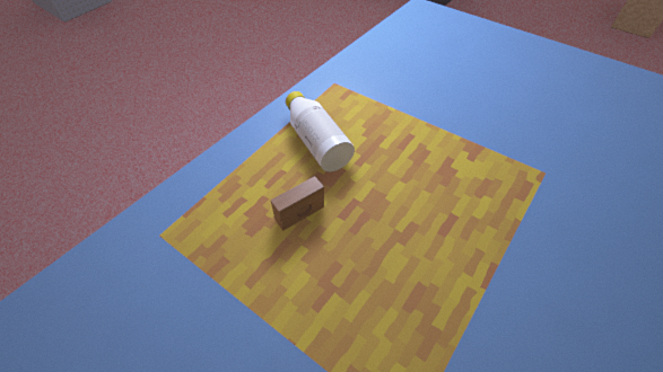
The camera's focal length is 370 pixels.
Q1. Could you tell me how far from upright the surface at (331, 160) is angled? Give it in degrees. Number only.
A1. 0

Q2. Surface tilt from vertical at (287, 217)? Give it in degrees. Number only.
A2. 0

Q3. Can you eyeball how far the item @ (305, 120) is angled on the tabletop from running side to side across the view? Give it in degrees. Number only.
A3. 61

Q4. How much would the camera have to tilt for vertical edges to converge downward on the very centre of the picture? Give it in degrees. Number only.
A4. 38

